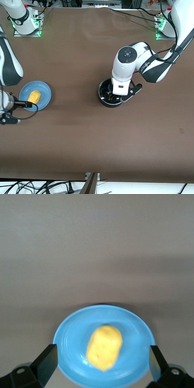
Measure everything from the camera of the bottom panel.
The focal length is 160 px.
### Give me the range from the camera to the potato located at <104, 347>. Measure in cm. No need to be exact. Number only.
26

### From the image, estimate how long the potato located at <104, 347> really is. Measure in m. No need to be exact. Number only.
0.08

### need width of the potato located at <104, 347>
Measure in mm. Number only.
56

